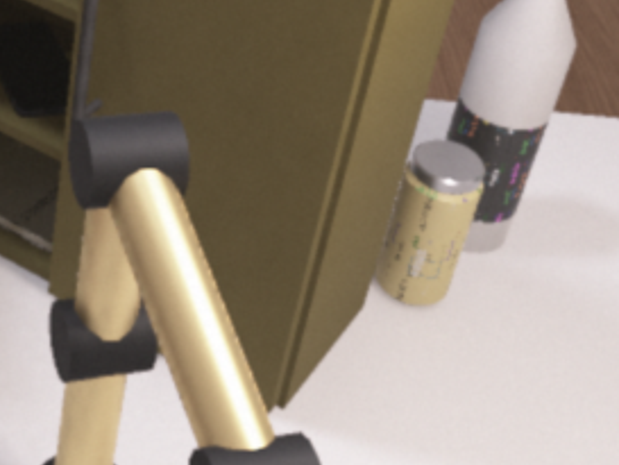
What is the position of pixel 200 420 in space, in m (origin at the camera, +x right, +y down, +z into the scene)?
(-0.061, 0.106, 0.773)

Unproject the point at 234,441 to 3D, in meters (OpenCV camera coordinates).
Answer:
(-0.042, 0.115, 0.763)

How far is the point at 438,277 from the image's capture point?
1.294m

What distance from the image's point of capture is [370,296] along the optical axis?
1.317m

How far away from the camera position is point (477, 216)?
136.8cm

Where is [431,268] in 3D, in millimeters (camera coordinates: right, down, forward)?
(112, 33, 1283)

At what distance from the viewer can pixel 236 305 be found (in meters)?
1.122

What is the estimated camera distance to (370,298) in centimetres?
131.5

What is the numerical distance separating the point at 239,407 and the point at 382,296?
56.2cm

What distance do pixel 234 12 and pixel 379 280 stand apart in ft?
1.378

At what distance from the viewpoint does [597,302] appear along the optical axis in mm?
1377

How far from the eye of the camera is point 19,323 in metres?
1.194

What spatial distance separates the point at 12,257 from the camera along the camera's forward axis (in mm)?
1248

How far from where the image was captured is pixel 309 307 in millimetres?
1106
